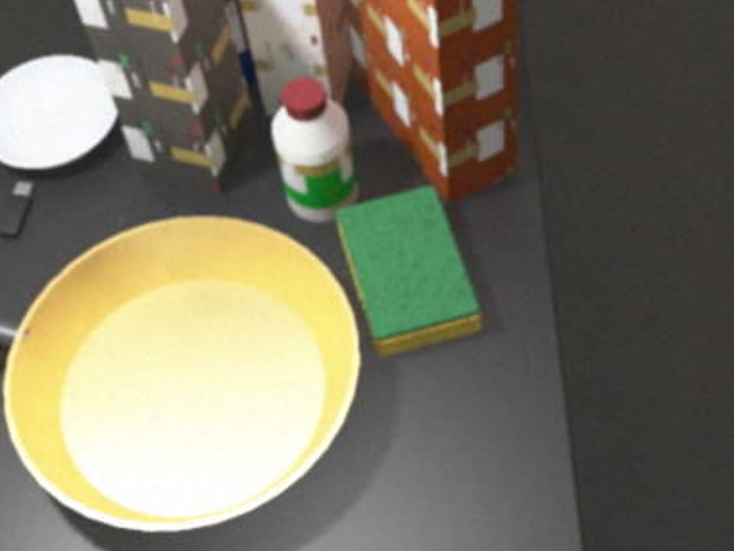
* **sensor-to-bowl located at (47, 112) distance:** 112 centimeters
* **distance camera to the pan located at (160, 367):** 97 centimeters
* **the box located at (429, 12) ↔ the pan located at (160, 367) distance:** 31 centimeters
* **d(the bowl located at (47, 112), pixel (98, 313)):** 21 centimeters
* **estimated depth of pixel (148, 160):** 105 centimeters
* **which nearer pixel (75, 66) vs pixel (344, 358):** pixel (344, 358)
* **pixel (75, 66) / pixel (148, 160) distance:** 13 centimeters
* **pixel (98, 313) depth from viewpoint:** 100 centimeters
